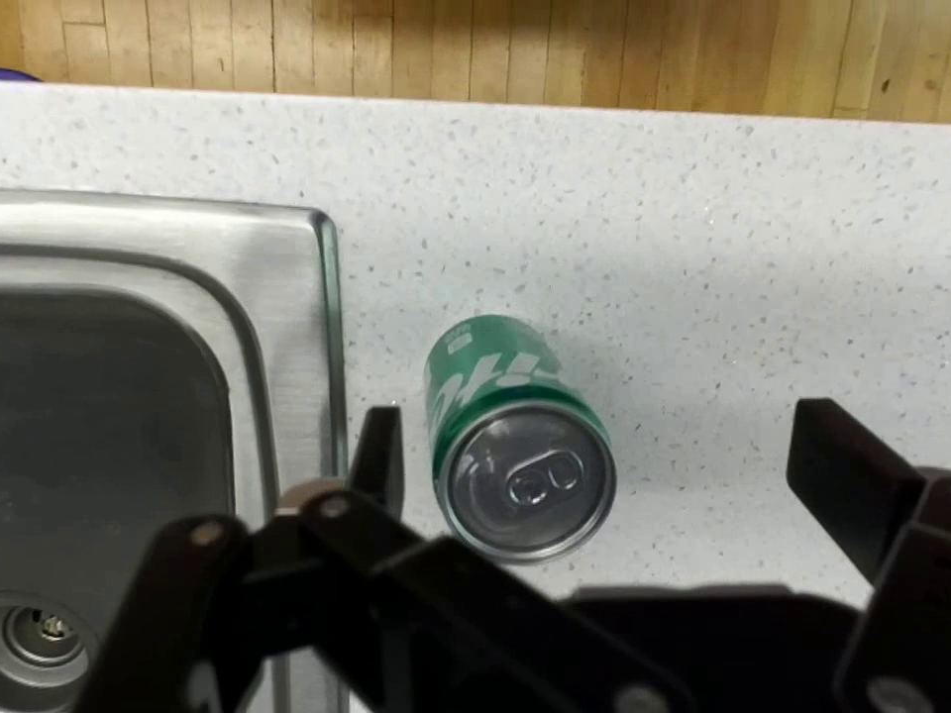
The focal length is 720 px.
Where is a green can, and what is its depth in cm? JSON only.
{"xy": [521, 454], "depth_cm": 21.8}
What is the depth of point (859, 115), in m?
1.166
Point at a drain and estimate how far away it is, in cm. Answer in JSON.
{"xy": [11, 645], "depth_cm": 50.9}
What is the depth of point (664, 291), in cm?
31.2
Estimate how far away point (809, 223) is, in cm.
30.8
